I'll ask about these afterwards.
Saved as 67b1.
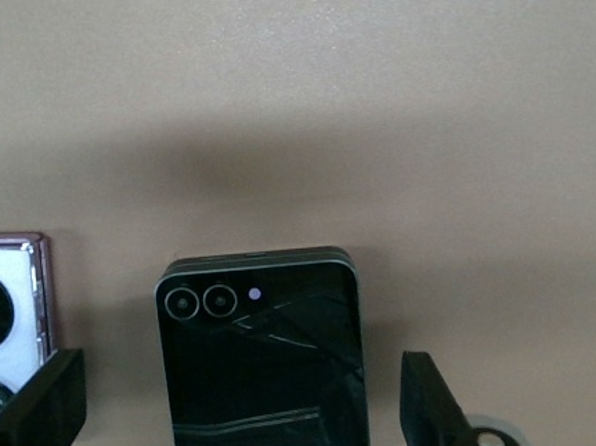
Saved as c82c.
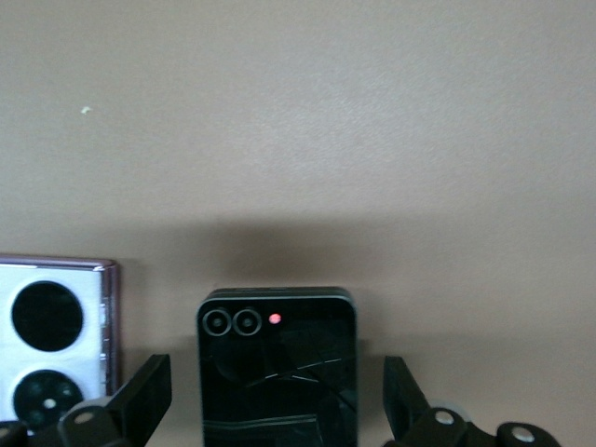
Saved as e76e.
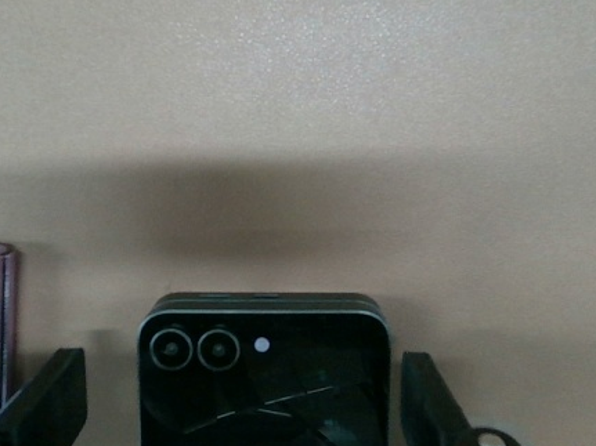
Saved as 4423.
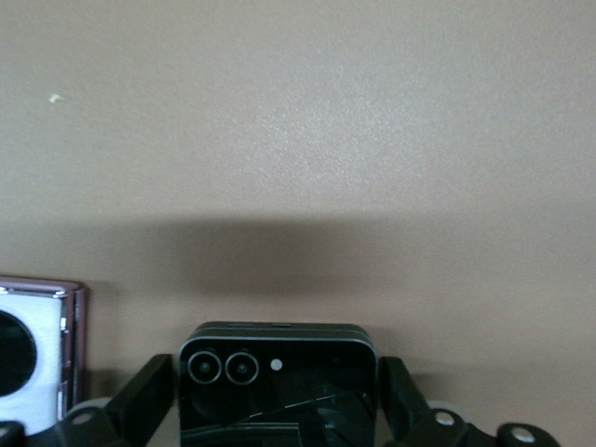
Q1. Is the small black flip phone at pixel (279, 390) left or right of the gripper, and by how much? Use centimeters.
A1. Right 0.3 cm.

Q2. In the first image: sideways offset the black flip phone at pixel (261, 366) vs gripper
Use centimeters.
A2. Right 0.5 cm.

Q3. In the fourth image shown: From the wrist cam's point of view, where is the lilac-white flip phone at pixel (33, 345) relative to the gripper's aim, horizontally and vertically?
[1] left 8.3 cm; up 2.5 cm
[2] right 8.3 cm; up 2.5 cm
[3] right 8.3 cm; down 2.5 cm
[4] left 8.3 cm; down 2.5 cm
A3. 1

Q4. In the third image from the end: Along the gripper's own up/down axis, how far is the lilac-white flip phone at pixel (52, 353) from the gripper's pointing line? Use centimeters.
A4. Up 0.7 cm.

